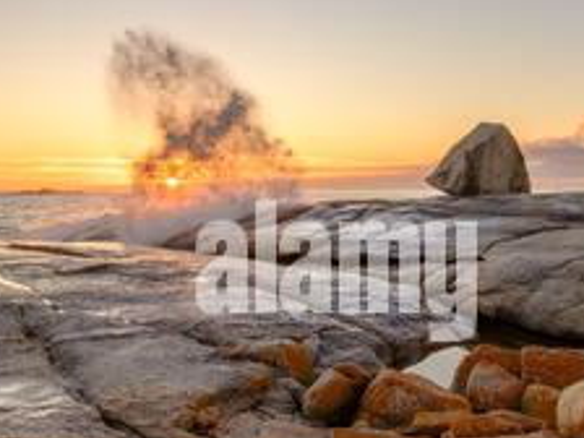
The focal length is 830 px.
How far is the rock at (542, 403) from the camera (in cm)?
499.0
